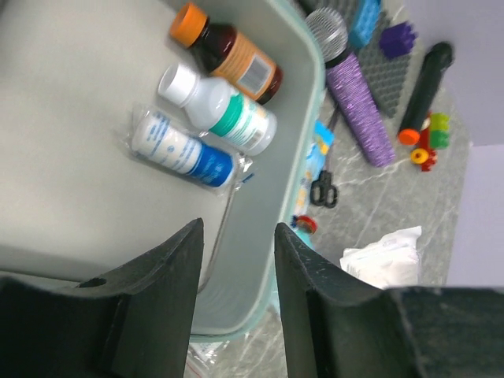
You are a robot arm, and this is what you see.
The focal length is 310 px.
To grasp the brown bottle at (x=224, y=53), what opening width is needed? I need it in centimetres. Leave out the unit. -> 4.0
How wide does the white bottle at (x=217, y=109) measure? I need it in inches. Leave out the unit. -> 1.7
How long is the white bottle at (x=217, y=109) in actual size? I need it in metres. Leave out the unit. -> 0.103
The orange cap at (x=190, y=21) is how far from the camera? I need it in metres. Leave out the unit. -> 0.232
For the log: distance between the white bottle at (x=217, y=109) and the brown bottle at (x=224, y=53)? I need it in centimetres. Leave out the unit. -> 4.8
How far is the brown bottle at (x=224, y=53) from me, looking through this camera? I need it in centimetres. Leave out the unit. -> 24.7
